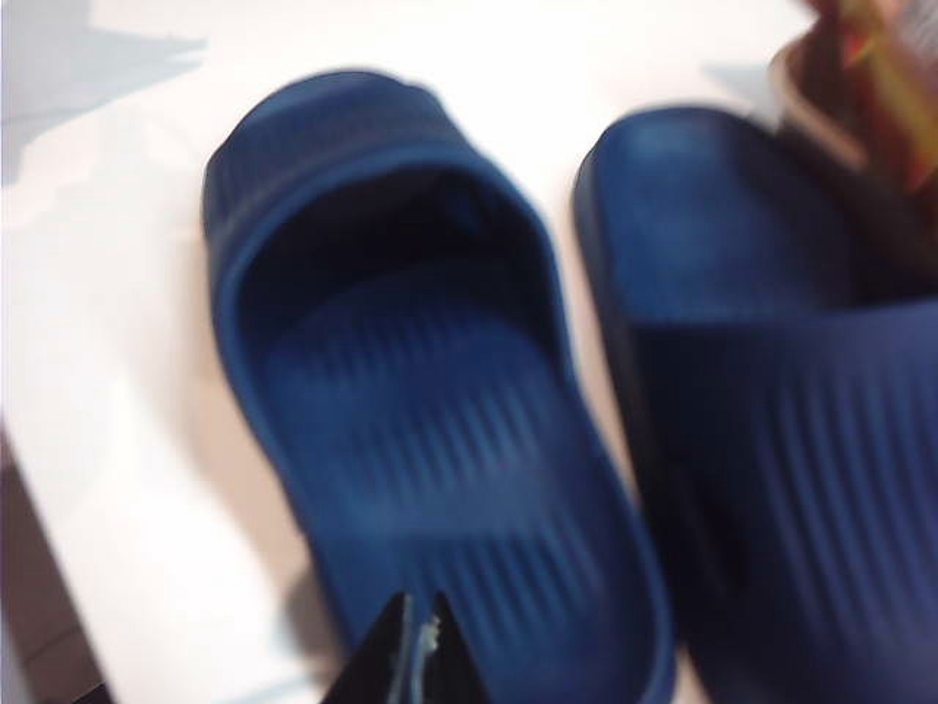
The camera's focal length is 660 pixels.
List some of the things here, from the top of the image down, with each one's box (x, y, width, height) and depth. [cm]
red yellow snack packet: [812, 0, 126, 232]; 21.1 cm
blue slide sandal: [204, 72, 469, 632]; 23.0 cm
blue slide sandal: [575, 107, 363, 597]; 15.9 cm

